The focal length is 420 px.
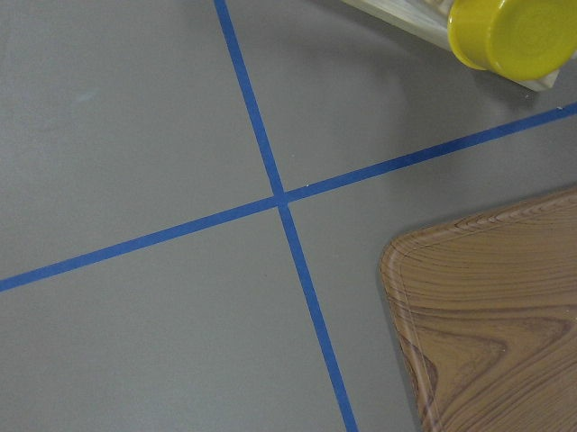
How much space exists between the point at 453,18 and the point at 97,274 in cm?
37.2

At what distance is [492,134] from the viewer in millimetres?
377

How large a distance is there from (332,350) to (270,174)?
0.553 ft

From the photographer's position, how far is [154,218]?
37.9 cm

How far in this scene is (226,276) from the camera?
14.89 inches

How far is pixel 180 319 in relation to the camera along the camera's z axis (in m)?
0.38

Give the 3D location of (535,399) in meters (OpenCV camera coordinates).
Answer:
(0.214, 0.157, 0.360)

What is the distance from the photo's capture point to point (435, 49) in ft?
1.24

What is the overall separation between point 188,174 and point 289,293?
142 millimetres

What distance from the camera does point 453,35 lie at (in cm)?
33.3

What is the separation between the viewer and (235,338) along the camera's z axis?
0.38m

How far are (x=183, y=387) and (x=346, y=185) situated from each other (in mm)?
235

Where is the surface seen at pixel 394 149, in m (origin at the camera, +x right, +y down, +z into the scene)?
(0.095, -0.061, 0.377)

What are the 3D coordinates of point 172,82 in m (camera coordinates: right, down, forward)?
(-0.105, -0.123, 0.378)

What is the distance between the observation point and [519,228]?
361mm

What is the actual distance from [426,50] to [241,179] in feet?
0.67

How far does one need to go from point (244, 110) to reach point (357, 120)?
0.335 ft

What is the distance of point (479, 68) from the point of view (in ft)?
1.12
